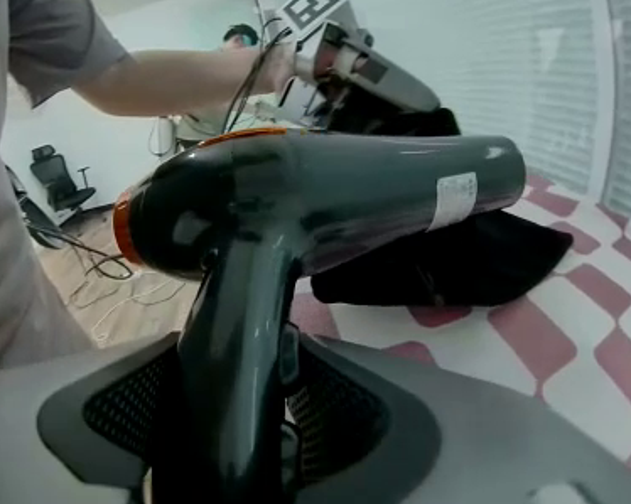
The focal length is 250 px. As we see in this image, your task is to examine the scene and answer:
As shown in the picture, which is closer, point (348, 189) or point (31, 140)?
point (348, 189)

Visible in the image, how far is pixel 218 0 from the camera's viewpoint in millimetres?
1960

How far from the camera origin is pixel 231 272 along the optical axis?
93 millimetres

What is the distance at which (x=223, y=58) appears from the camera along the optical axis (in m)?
0.236

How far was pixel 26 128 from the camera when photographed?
1756mm

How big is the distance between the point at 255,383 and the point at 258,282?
3.6 cm

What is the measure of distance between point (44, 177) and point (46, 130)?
2.174 ft

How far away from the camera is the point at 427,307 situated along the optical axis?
0.858 feet

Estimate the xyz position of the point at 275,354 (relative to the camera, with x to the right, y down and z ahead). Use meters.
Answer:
(-0.013, 0.038, 0.091)

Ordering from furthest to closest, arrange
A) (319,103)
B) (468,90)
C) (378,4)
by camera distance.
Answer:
(378,4) → (468,90) → (319,103)

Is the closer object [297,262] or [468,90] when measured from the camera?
[297,262]

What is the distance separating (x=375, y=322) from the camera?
0.252 meters

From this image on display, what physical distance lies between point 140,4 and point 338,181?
3.819m

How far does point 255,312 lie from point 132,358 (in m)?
0.046

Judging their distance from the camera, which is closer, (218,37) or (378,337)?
(378,337)

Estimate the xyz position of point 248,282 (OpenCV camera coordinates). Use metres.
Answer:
(-0.024, 0.012, 0.093)

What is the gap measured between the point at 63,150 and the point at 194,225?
12.932 ft

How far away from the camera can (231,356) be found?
0.084 meters

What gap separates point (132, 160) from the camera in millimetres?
2447

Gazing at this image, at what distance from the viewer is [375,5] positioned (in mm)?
703

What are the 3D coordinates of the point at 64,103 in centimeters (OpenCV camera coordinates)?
(-302.0, -181.8, 184.0)

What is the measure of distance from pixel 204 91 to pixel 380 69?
0.200m

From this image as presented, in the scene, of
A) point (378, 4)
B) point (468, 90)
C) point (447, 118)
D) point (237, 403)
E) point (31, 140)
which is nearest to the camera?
point (237, 403)
